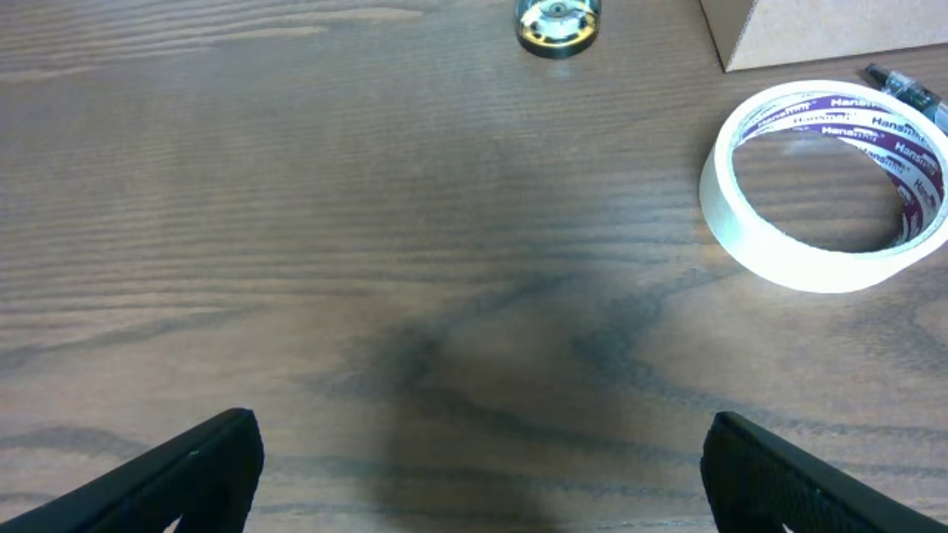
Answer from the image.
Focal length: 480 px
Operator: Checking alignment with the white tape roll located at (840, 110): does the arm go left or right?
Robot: right
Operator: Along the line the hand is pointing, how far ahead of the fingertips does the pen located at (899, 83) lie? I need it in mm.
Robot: 165 millimeters
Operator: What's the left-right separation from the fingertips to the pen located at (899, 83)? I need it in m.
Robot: right: 0.195 meters
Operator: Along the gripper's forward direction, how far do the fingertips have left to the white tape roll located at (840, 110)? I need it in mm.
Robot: 147 millimeters
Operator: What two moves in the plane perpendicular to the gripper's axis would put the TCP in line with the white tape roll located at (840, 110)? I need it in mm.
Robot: right: 159 millimeters, up: 42 millimeters
